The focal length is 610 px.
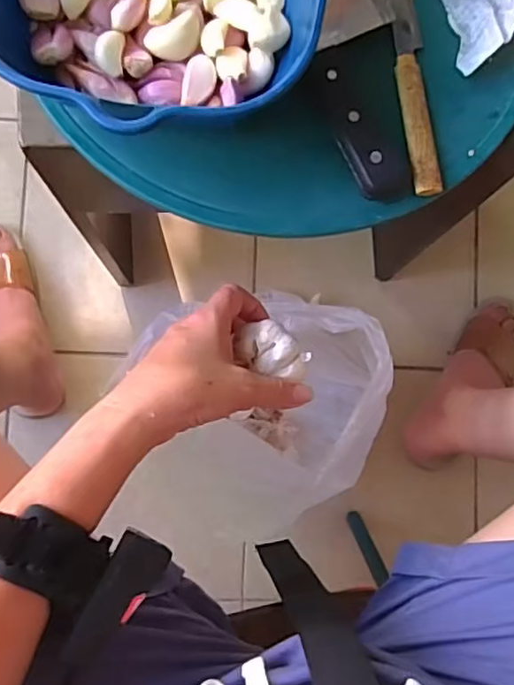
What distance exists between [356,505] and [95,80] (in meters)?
0.598

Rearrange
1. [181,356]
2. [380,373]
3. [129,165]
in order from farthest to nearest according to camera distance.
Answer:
[380,373], [129,165], [181,356]

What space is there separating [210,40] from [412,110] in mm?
133

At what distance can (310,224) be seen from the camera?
39.1 centimetres

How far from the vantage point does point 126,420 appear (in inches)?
12.22

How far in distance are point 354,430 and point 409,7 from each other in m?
0.324

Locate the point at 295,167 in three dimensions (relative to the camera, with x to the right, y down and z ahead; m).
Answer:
(0.026, -0.113, 0.399)

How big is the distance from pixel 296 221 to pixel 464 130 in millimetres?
130

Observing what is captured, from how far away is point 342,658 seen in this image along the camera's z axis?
0.310 metres

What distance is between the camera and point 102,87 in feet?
1.188

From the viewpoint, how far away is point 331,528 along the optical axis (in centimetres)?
78.6

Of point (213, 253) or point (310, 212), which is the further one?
point (213, 253)

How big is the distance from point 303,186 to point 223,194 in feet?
0.171

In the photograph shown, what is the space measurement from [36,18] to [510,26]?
29.3 cm

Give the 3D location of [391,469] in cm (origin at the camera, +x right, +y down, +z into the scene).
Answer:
(17.6, 16.7, 78.0)

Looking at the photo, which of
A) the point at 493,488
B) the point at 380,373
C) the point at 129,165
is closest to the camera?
the point at 129,165

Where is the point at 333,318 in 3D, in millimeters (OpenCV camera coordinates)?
(71, -21, 555)

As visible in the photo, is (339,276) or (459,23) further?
(339,276)

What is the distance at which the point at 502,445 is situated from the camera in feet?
1.871

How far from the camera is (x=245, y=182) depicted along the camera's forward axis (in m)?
0.398

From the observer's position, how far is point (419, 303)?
0.809 metres

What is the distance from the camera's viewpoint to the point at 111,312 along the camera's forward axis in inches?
30.75

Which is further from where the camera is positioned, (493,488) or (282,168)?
(493,488)
